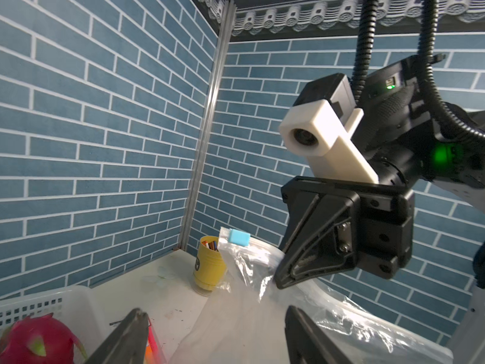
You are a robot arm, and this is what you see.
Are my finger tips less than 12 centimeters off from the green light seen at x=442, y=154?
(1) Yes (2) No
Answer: 2
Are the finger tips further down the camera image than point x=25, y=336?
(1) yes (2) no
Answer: 2
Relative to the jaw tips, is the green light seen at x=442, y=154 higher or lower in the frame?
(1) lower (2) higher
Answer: 2
